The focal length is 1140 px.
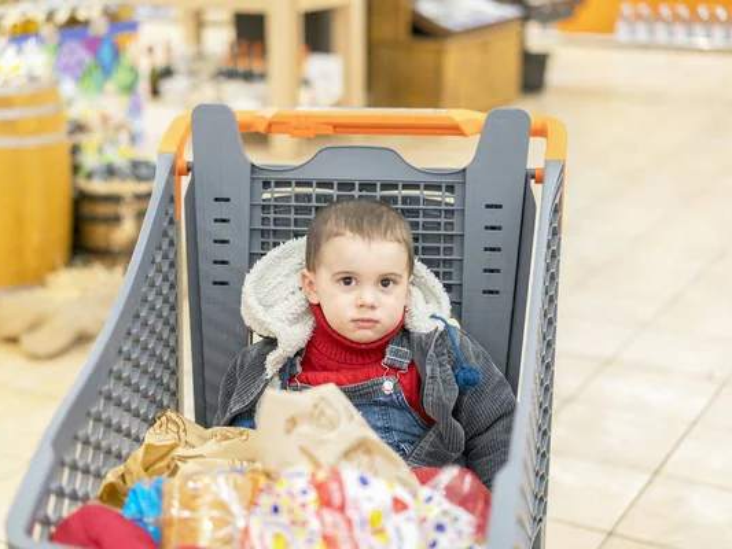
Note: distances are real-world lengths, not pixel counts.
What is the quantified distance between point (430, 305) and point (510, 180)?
0.25 metres

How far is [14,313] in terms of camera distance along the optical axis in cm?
355

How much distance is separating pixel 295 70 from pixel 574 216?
60.9 inches

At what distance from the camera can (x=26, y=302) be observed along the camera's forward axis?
11.7 feet

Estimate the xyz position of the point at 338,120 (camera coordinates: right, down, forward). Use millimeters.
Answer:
(-48, -270, 2002)

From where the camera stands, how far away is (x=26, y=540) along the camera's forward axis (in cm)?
123

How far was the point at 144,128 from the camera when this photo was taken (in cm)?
563

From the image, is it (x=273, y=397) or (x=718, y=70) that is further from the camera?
(x=718, y=70)

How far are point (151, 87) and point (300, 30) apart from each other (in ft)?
3.53

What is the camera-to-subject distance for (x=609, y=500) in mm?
2605

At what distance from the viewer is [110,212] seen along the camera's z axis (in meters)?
3.81

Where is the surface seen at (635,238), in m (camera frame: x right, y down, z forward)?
(1.12, -0.15, 4.77)

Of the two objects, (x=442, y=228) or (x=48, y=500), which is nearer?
(x=48, y=500)

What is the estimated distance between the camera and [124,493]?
61.9 inches

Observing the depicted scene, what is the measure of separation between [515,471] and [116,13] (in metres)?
4.02

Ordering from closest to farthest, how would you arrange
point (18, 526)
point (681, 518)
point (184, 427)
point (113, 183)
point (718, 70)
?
point (18, 526) → point (184, 427) → point (681, 518) → point (113, 183) → point (718, 70)

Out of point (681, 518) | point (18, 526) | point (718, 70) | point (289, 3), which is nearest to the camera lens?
point (18, 526)

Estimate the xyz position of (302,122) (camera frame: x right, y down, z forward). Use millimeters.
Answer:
(-111, -267, 2013)

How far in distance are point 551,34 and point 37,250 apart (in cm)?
815

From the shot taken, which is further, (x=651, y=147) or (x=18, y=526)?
(x=651, y=147)

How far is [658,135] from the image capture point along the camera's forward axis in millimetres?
6878

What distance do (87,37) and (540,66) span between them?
4178mm

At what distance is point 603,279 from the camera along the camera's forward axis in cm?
423
